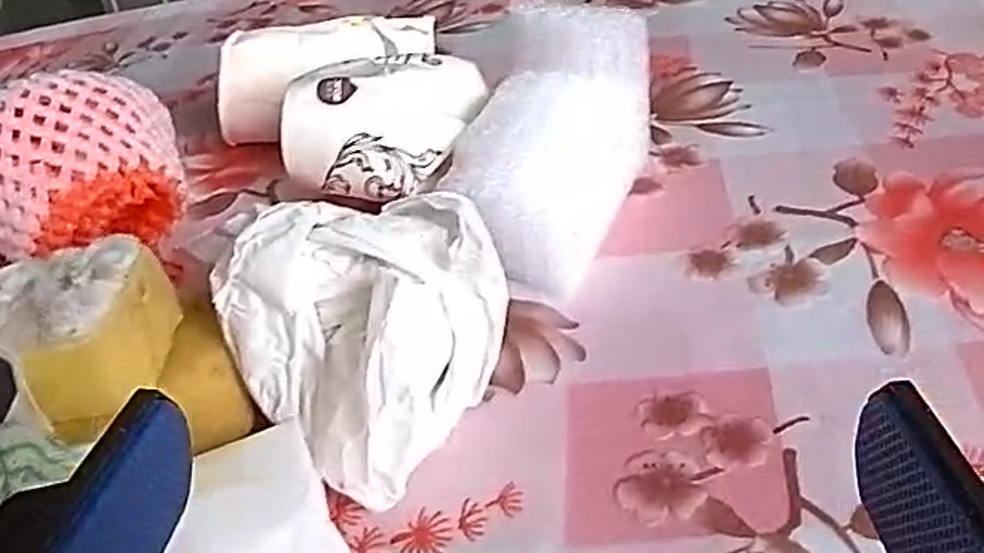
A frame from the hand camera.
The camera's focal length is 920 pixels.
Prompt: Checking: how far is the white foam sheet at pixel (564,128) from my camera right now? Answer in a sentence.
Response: I'd estimate 30.6 centimetres.

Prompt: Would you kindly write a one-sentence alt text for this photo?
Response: Two gripper fingers reach toward an assortment of white, yellow and pink items on a floral tablecloth.

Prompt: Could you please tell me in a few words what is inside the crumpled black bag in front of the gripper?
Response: The crumpled bag is white; contents not visible.

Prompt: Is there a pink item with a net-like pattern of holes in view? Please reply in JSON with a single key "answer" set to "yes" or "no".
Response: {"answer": "yes"}

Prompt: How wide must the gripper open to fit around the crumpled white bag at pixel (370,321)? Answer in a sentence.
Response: That'd be about 7.4 centimetres.

